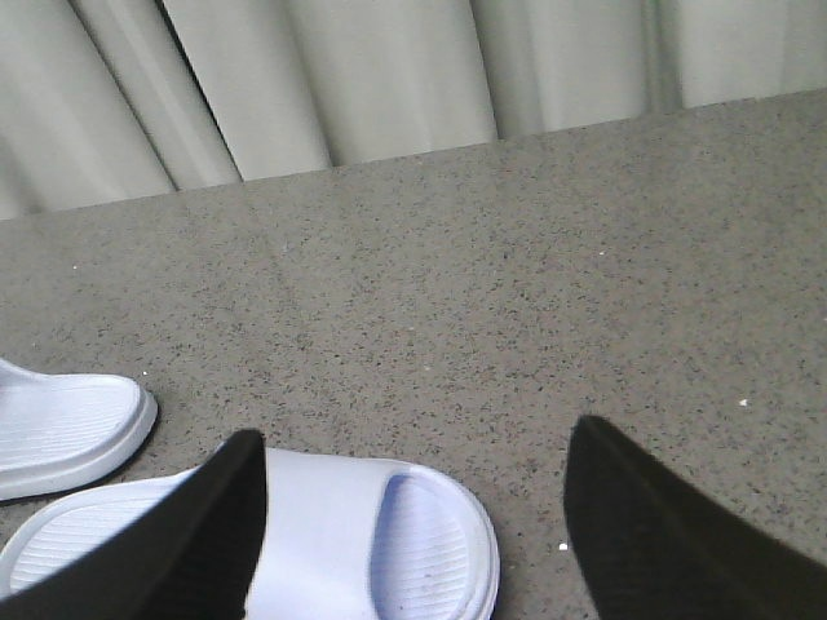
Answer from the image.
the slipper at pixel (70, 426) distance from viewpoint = 37.5 cm
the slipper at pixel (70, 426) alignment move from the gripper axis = 20.2 cm left, 13.3 cm down
